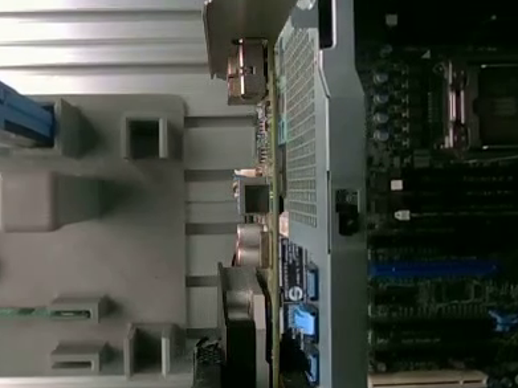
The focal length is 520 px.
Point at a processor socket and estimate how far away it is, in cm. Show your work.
Location: (504, 101)
Edges: (502, 56), (504, 150)
Size in the image = √((504 − 502)² + (150 − 56)²) = 94 px
Actual size ≈ 6.8 cm
Depth = focal length × actual size ÷ size in the image = 520 × 6.8 ÷ 94 = 37.6 cm
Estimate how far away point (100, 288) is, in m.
0.39
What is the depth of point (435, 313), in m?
0.38
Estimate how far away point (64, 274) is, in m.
0.39
